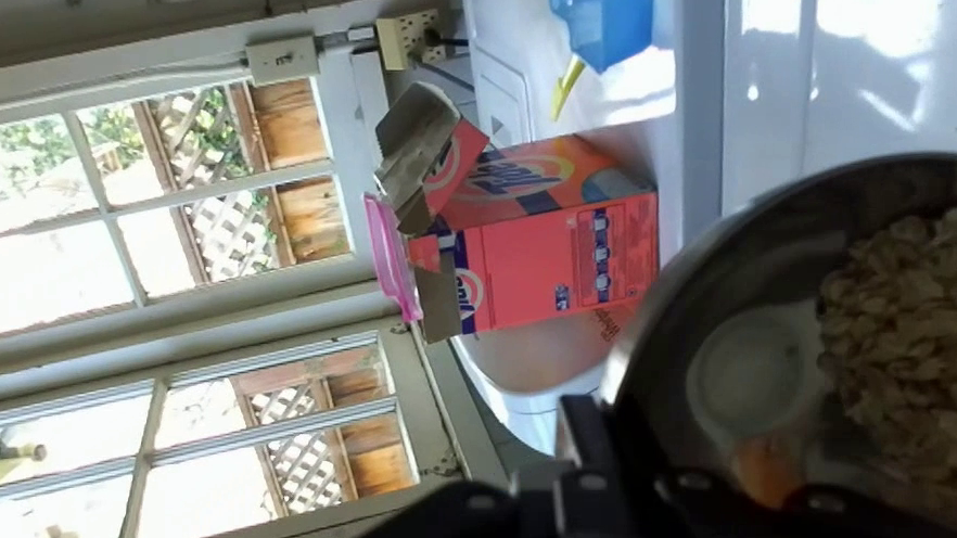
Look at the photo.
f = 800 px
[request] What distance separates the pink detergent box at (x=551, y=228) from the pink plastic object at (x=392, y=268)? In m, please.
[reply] 0.150 m
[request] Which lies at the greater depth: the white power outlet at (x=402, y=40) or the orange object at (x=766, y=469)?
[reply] The white power outlet
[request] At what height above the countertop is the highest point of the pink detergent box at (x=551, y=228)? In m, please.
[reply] 0.208 m
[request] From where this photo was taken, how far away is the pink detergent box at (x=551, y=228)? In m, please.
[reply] 0.674 m
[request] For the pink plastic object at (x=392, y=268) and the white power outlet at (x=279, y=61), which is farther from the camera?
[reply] The white power outlet
